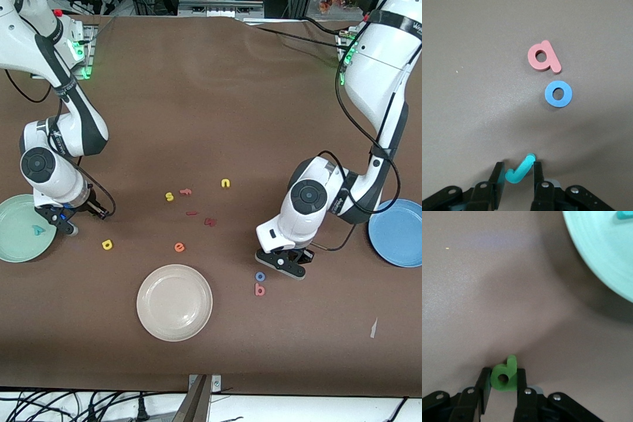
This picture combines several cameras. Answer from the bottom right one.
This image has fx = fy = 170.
Query: What's the as-the-crow-flies distance from the spot at (490, 249) to the green plate at pixel (611, 259)? Report lengths in mm. Reply in plain English.
Result: roughly 95 millimetres
Query: Straight-line distance, the spot at (603, 257) to the spot at (622, 337)? Report lengths in mm. Reply in plain English.
Result: Around 73 millimetres.
Query: Could you estimate how far the green plate at pixel (611, 259) is from the camera? Report lengths in mm. Reply in plain English.
Result: Somewhere near 134 millimetres.
Query: What's the distance to the spot at (558, 239) from the camera position? Report lengths in mm. Reply in plain English.
Result: It's 136 millimetres away.
Query: Note to self: check how much farther the spot at (622, 337) is from the camera than the spot at (582, 232). Report lengths in mm. Reply in plain English.
Result: 36 millimetres.
